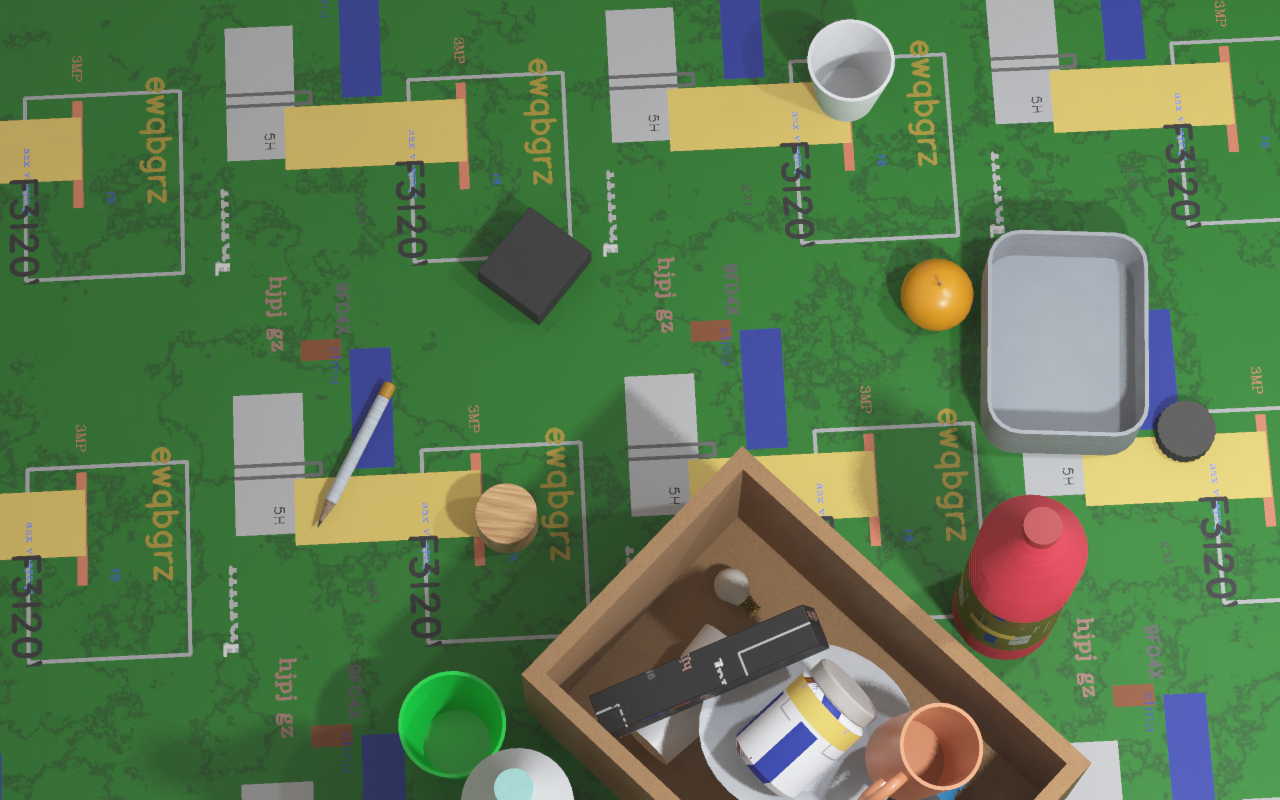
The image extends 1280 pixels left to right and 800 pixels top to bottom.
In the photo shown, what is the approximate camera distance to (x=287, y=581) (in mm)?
3105

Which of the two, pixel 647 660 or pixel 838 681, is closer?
pixel 838 681

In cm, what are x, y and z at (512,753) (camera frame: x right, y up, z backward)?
(-9.9, -27.5, -282.0)

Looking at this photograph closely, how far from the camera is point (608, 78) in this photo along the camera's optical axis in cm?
322.6

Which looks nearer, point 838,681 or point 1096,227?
point 838,681

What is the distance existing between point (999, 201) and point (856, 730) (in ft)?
1.807

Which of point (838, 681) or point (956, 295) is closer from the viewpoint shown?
point (838, 681)

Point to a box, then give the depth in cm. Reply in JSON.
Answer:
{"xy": [710, 671], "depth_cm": 293.8}

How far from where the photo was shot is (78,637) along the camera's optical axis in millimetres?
3093

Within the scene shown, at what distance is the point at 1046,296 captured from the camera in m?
3.169

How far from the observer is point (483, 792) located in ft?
9.147

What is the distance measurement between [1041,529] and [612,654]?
455 mm

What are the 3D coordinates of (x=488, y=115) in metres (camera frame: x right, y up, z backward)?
(-0.134, 0.252, -3.216)

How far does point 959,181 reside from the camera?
126.00 inches

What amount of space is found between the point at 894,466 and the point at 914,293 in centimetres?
15.0

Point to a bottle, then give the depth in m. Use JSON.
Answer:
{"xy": [1019, 576], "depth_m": 2.844}

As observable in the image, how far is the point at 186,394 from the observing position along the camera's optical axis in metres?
3.149

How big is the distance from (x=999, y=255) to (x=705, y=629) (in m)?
0.429

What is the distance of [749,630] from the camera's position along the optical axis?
2.935 metres
